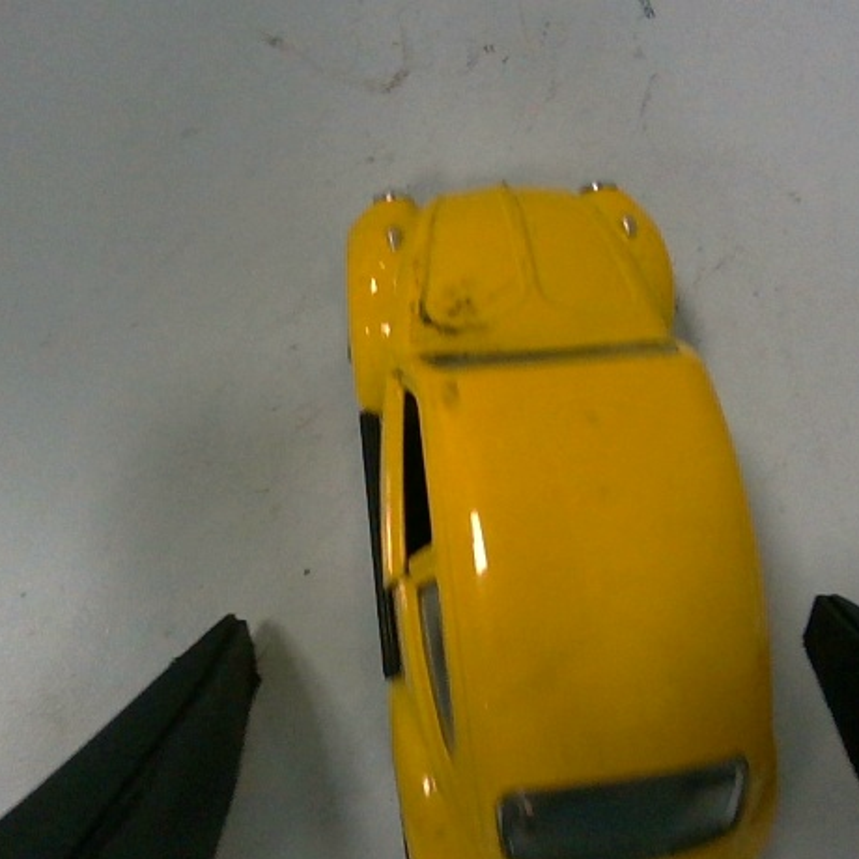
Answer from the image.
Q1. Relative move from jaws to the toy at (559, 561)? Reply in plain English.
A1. The displacement from the fingertips to the toy at (559, 561) in the end-effector frame is 0.4 cm to the right, 2.4 cm up and 1.7 cm back.

